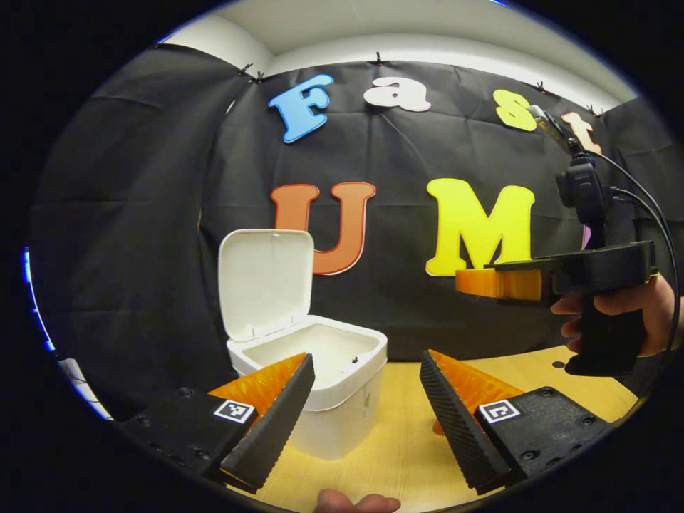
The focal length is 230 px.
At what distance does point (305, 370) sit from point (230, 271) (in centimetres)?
21.8

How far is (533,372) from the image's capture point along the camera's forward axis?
0.43 meters

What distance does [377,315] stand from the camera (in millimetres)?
606

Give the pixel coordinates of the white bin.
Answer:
(325, 384)

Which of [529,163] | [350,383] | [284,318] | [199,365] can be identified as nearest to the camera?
[350,383]

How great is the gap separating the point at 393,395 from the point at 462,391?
527 millimetres

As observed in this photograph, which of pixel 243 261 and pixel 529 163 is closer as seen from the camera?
pixel 243 261

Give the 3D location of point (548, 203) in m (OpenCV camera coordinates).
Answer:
(0.634, -0.201, 0.476)

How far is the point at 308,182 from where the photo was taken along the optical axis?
0.65 m

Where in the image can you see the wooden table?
(403,442)

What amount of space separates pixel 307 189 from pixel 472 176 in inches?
18.95

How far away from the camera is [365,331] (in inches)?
14.10

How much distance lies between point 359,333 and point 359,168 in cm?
51.3

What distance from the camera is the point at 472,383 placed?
0.273 ft

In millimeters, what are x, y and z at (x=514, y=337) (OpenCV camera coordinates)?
(543, 296, 530)

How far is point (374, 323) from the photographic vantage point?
1.995 feet

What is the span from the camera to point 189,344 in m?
0.57

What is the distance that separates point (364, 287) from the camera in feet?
2.01

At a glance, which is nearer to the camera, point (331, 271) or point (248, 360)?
point (248, 360)
